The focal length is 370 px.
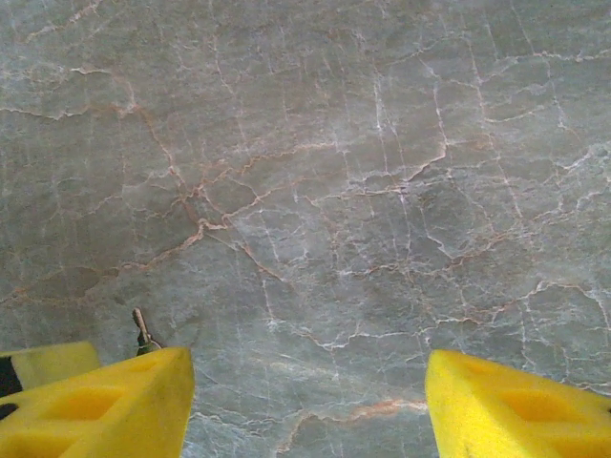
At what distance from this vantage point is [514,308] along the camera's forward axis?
5.21 inches

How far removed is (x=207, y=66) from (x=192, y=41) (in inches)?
0.53

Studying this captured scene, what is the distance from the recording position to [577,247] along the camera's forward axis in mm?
125

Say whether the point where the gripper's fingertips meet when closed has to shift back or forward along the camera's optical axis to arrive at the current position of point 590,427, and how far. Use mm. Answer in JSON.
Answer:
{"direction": "back", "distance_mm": 34}

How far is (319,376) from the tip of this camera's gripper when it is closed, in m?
0.069

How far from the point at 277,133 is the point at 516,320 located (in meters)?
0.115

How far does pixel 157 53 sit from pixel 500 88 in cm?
14.4

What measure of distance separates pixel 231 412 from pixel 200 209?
0.094m

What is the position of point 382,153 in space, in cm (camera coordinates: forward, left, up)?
(14.2, -2.8, 2.8)

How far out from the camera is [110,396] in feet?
0.232

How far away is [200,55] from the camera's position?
0.161 m

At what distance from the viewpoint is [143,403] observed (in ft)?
0.221

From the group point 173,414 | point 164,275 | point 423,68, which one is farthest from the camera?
point 164,275

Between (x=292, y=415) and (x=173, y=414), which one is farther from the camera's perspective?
(x=292, y=415)

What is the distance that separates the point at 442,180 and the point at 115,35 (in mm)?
161

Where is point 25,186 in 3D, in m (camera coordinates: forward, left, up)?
(0.197, 0.152, 0.021)

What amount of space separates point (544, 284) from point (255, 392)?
0.409 ft

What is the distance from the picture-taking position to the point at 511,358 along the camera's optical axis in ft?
0.440

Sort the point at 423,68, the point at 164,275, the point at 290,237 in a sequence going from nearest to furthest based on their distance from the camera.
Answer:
1. the point at 423,68
2. the point at 290,237
3. the point at 164,275

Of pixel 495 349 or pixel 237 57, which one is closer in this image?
pixel 495 349

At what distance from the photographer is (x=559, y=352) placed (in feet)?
0.424

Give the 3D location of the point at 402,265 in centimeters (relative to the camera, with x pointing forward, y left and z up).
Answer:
(14.3, -3.6, -1.5)

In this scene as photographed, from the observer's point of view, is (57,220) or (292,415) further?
(57,220)

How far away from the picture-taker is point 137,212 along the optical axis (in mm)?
177

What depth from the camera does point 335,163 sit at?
14.7cm

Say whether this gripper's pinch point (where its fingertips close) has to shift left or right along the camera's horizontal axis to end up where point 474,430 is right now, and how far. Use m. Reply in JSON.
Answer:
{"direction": "right", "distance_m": 0.030}

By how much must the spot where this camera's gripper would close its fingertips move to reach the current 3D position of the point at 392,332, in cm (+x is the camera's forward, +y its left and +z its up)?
(5.3, -3.2, -0.7)
